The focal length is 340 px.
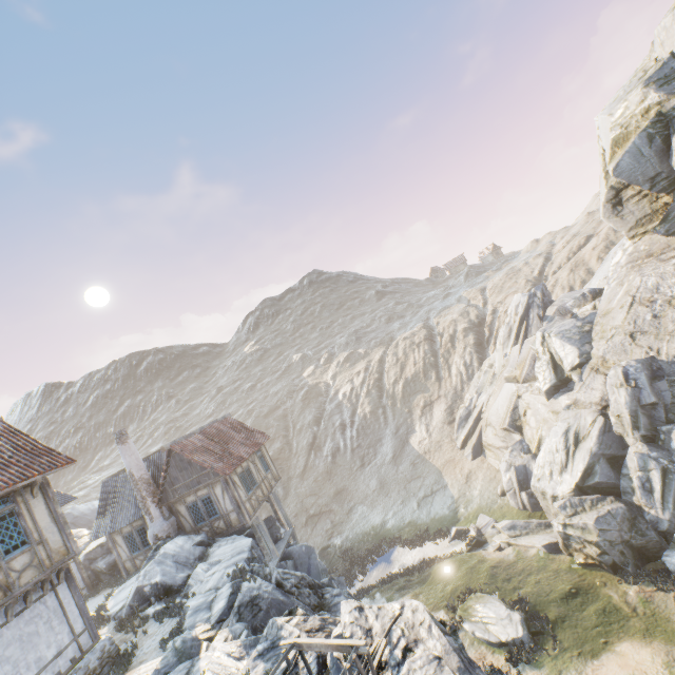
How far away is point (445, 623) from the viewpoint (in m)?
7.19

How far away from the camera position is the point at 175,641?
33.3 ft

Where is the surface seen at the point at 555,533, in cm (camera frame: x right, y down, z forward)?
(1134, 1019, 1758)

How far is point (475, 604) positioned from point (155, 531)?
17.1m

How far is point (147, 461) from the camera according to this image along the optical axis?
22531mm

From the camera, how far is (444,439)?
119 ft

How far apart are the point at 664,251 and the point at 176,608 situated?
30.3m

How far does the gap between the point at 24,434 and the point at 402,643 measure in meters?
15.3

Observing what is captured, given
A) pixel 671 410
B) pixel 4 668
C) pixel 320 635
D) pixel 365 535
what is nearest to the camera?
pixel 320 635

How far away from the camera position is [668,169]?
17.4 m

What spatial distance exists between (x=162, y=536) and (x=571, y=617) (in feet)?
65.6

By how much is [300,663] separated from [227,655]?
2608 mm

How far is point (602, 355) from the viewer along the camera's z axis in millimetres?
20922

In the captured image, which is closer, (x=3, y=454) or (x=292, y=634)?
(x=292, y=634)

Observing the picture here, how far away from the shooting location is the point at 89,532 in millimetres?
35406

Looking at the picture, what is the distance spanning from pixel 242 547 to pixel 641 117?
29064 mm

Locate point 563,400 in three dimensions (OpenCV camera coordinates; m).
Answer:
(15.67, 4.35, 23.38)

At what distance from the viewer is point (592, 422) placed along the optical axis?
20.0 meters

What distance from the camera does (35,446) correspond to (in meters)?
12.9

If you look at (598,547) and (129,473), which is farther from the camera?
(129,473)

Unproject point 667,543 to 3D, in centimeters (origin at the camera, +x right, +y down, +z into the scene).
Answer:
(1521, 951, 1557)

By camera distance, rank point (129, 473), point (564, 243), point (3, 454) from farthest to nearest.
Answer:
point (564, 243) → point (129, 473) → point (3, 454)

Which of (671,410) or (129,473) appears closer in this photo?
(671,410)
